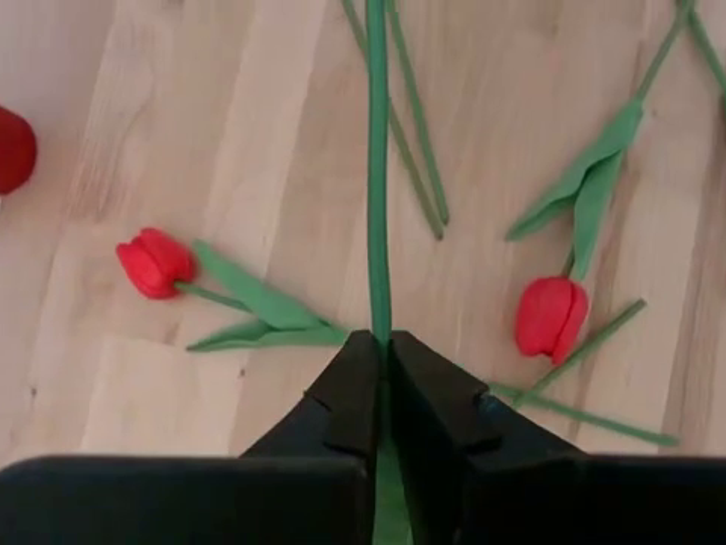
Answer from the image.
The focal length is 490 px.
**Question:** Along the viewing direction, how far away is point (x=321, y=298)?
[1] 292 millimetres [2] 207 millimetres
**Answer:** 1

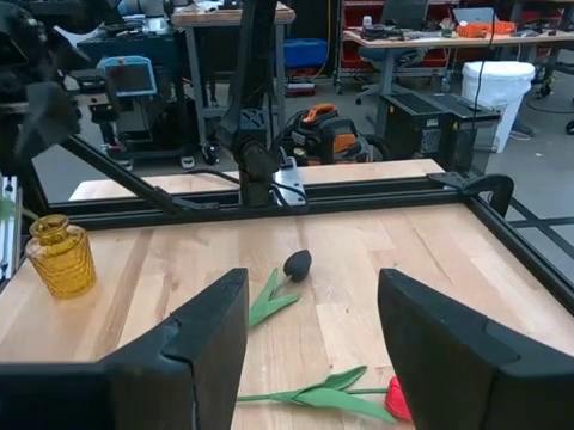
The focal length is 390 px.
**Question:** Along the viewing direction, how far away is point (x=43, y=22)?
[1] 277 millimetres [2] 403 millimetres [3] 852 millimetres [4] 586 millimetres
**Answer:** 2

